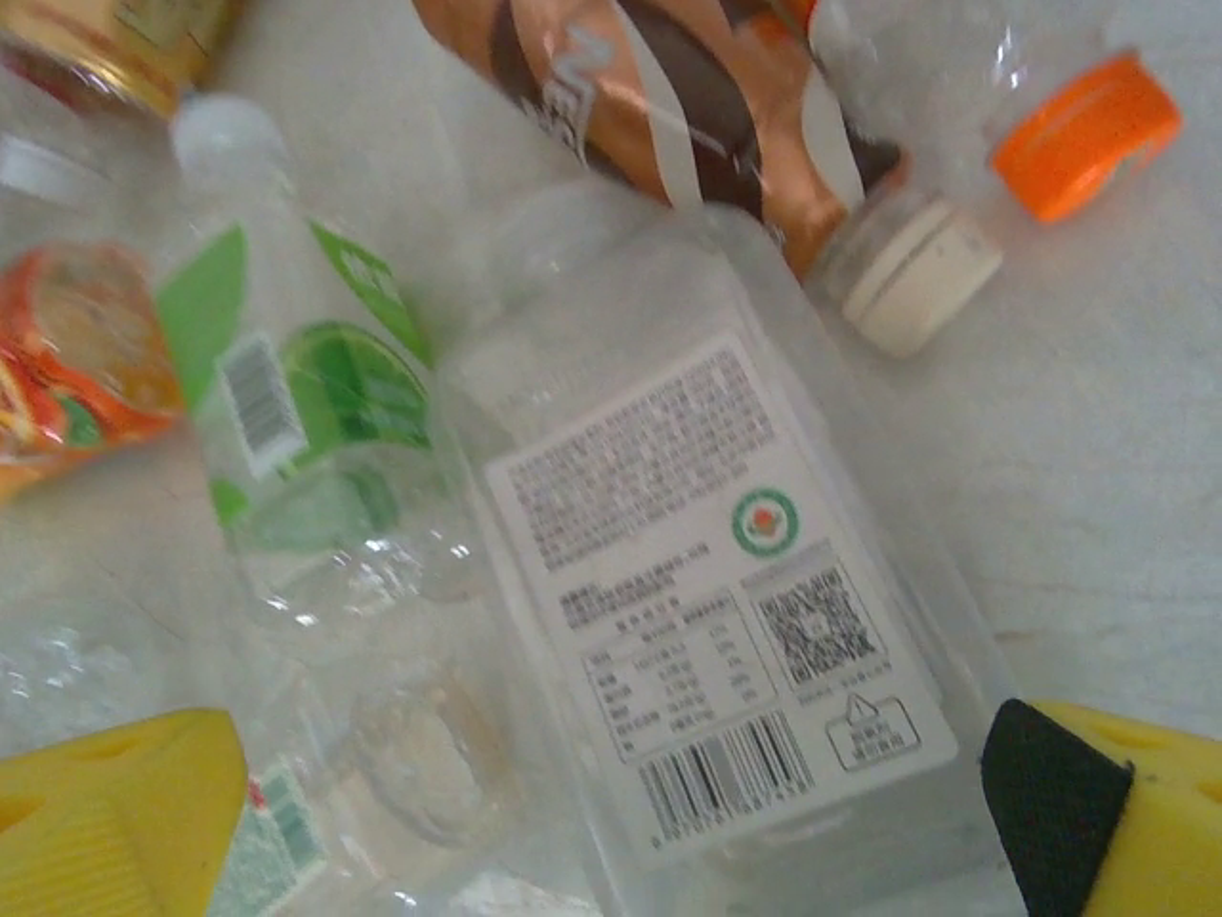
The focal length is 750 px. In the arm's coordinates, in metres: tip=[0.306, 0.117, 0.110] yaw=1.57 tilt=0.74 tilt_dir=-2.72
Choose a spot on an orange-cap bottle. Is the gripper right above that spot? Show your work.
Orange-cap bottle: pixel (1066, 109)
Spot straight below the gripper: (719, 696)
Gap right in the picture: about 0.074 m
Gap up in the picture: about 0.113 m
Picture right, in the arm's axes = (cos(yaw), sin(yaw)) = (cos(1.57), sin(1.57)) = (0.001, 1.000)
Picture up, in the arm's axes = (-sin(yaw), cos(yaw)) = (-1.000, 0.001)
Move = gap right * picture right + gap up * picture up = 0.074 * (0.001, 1.000) + 0.113 * (-1.000, 0.001) = (-0.113, 0.074) m
Goal = tip + move = (0.306, 0.117) + (-0.113, 0.074) = (0.193, 0.191) m
Length of the move = sqrt((-0.113)^2 + 0.074^2) = 0.135 m
Lined up (within 0.02 m)? 0.135 >= 0.02, so no
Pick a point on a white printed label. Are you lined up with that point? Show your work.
White printed label: pixel (277, 854)
Spot straight below the gripper: (719, 696)
Gap right in the picture: about -0.092 m
Gap up in the picture: about -0.034 m
Picture right, in the arm's axes = (cos(yaw), sin(yaw)) = (cos(1.57), sin(1.57)) = (0.001, 1.000)
Picture up, in the arm's axes = (-sin(yaw), cos(yaw)) = (-1.000, 0.001)
Move = gap right * picture right + gap up * picture up = -0.092 * (0.001, 1.000) + (-0.034) * (-1.000, 0.001) = (0.034, -0.092) m
Goal = tip + move = (0.306, 0.117) + (0.034, -0.092) = (0.340, 0.025) m
Length of the move = sqrt(0.034^2 + (-0.092)^2) = 0.098 m
Lined up (within 0.02 m)? 0.098 >= 0.02, so no
